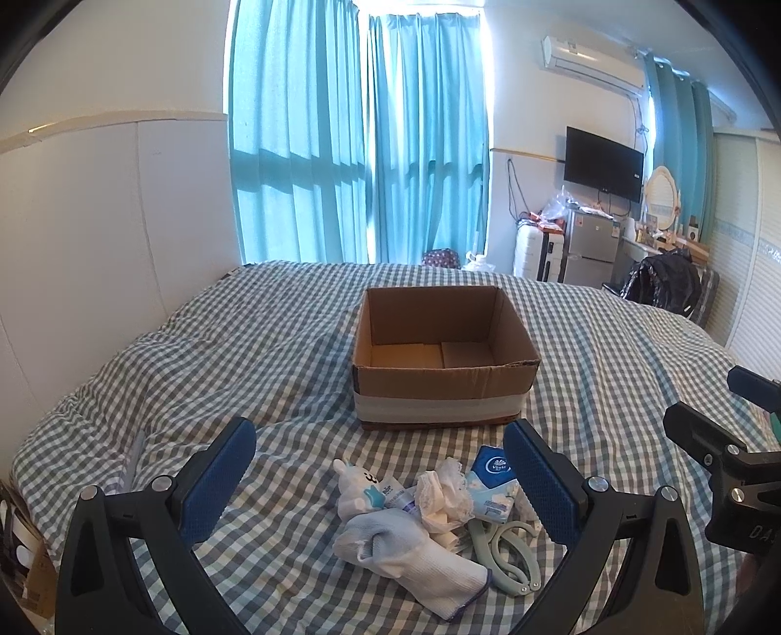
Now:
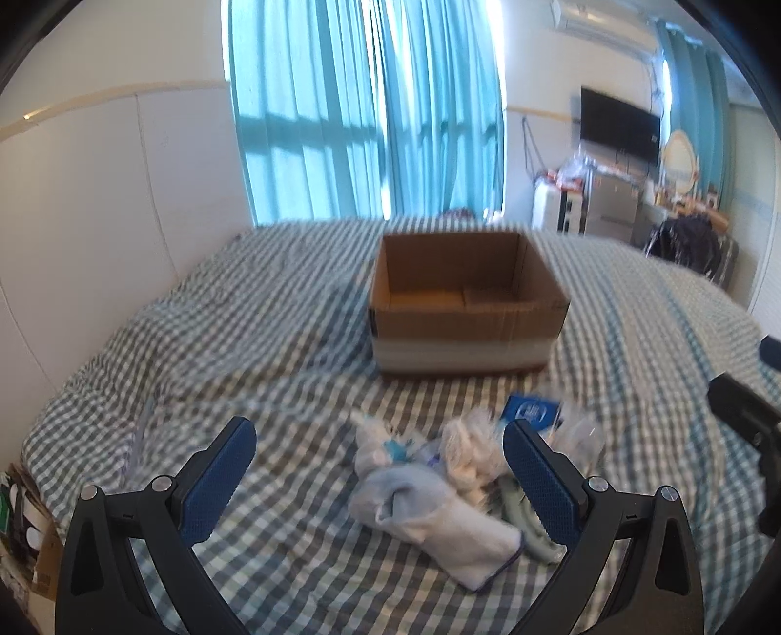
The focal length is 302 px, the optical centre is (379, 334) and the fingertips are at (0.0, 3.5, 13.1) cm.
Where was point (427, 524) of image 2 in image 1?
[403, 563]
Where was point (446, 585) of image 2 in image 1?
[421, 615]
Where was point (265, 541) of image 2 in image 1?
[257, 575]
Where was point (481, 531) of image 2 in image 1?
[451, 569]
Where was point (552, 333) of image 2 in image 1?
[523, 387]
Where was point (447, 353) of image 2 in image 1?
[424, 407]
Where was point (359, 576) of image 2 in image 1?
[342, 607]
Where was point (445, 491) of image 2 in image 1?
[419, 534]
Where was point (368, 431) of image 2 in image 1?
[350, 479]
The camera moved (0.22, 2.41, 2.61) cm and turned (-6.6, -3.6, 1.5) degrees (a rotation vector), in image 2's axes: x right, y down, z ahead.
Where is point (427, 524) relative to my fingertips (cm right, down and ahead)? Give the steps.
In image 1: (403, 563)
Lens distortion: too large to triangulate
Estimated depth ≈ 16.6 cm
Right of the camera ≈ 3.2 cm
Down from the camera ≈ 12.3 cm
Offset = (right, down, depth) − fingertips = (3.2, 12.3, 16.6) − (0.0, 3.5, 13.1) = (3.2, 8.8, 3.5) cm
If I closed now, would that point be between the fingertips? no
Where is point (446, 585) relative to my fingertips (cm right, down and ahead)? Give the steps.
In image 1: (421, 615)
Lens distortion: too large to triangulate
Estimated depth ≈ 16.2 cm
Right of the camera ≈ 5.1 cm
Down from the camera ≈ 18.7 cm
Offset = (right, down, depth) − fingertips = (5.1, 18.7, 16.2) − (0.0, 3.5, 13.1) = (5.1, 15.2, 3.1) cm
If I closed now, would that point be between the fingertips? no
